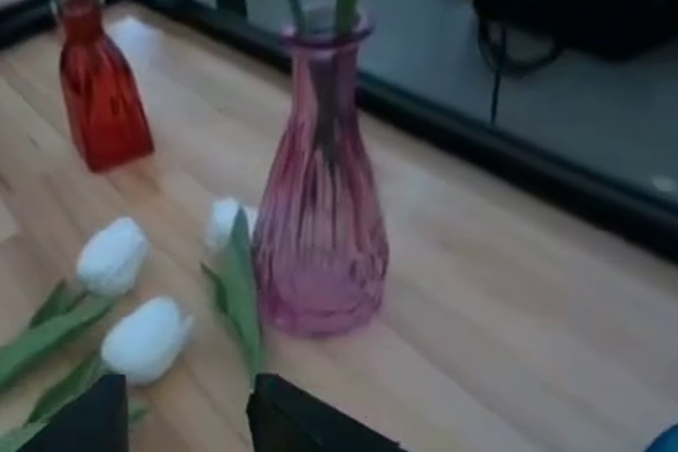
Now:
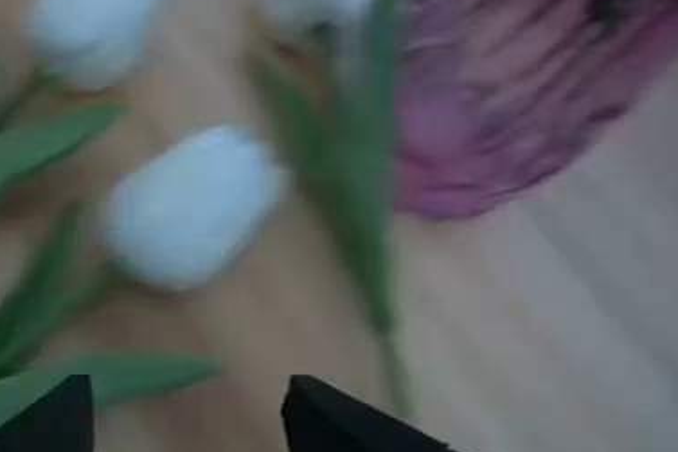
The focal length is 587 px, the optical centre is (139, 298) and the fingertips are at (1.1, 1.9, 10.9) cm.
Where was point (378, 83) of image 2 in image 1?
[239, 261]
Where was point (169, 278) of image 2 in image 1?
[136, 374]
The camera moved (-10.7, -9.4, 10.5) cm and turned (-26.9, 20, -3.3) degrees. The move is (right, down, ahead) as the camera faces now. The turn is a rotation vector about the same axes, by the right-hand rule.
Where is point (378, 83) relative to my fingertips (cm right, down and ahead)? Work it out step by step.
Match in image 1: (239, 261)
Lens distortion: small
With the camera's turn undone = (239, 261) rotated by (26.9, -20, 3.3) degrees = (39, -50)
Disparity in x = 39 - 378 = -339 px
Pixels from centre = 39 - 139 = -100 px
Depth = (focal length · move right - pixels from centre · move ahead) / disparity = (587 · (-10.7) - (-100) · 10.5) / (-339) = (-6280.9 - (-1050)) / (-339) = -5230.9 / (-339) = 15.4 cm
Right of the camera = (x - centre x) · depth / focal length = (378 - 139) · 15.4 / 587 = 6.3 cm
Down from the camera = (y - centre y) · depth / focal length = (83 - 298) · 15.4 / 587 = -5.6 cm
From the fingertips = (right, down, depth) - fingertips = (6.3, -5.6, 15.4) - (1.1, 1.9, 10.9) = (5.2, -7.5, 4.5) cm
Would the fingertips close on that exact spot? no
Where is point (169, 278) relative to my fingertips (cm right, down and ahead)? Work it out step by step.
Match in image 1: (136, 374)
Lens distortion: small
With the camera's turn undone = (136, 374) rotated by (26.9, -20, 3.3) degrees = (-85, 75)
Disparity in x = -85 - 169 = -254 px
Pixels from centre = -85 - 139 = -224 px
Depth = (focal length · move right - pixels from centre · move ahead) / disparity = (587 · (-10.7) - (-224) · 10.5) / (-254) = (-6280.9 - (-2352)) / (-254) = -3928.9 / (-254) = 15.5 cm
Right of the camera = (x - centre x) · depth / focal length = (169 - 139) · 15.5 / 587 = 0.8 cm
Down from the camera = (y - centre y) · depth / focal length = (278 - 298) · 15.5 / 587 = -0.5 cm
From the fingertips = (right, down, depth) - fingertips = (0.8, -0.5, 15.5) - (1.1, 1.9, 10.9) = (-0.3, -2.4, 4.6) cm
Would the fingertips close on that exact spot? no
